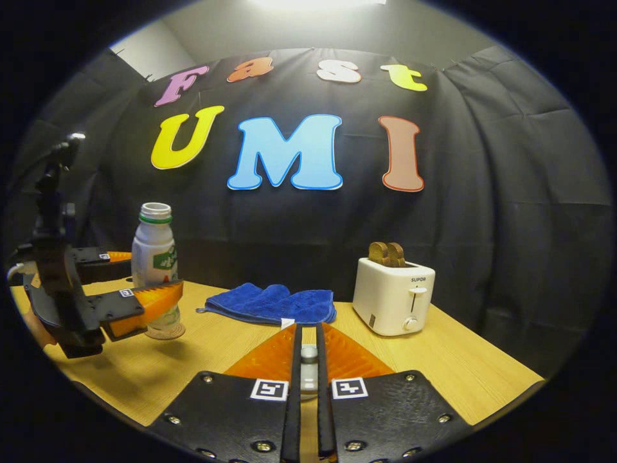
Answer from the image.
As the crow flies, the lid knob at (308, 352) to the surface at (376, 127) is 75 cm.
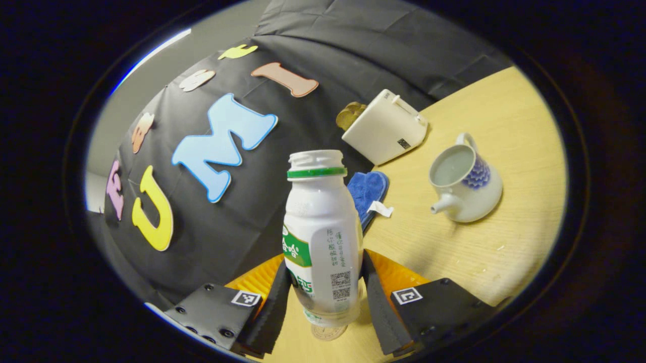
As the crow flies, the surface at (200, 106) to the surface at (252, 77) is 27 cm.
